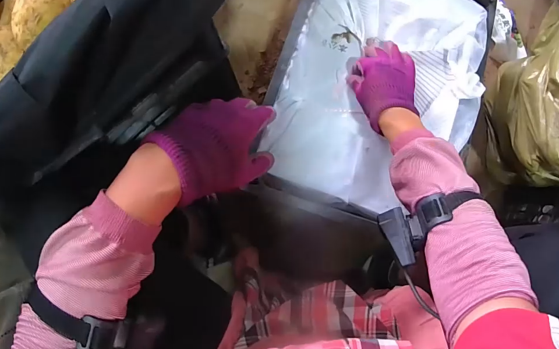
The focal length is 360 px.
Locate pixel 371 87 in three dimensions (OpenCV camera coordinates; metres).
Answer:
(0.125, -0.119, 0.466)

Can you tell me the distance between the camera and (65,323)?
23.4 cm

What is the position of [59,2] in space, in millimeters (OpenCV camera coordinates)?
(-195, -150, 244)

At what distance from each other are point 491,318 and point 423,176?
187mm

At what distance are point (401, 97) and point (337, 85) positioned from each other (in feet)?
0.409

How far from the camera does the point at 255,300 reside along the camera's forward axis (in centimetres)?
46.4

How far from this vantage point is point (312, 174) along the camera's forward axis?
0.543m

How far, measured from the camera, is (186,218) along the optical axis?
53.7cm

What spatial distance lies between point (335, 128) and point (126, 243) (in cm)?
38.4

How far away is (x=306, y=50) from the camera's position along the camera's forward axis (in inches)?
21.98

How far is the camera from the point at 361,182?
20.97 inches

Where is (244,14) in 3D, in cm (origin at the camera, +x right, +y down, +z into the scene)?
(-8.5, -37.3, 77.6)

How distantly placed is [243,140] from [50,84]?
0.177 m

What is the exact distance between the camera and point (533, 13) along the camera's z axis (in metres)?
0.800

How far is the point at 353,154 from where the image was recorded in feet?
1.768

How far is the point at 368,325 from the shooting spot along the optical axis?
444mm
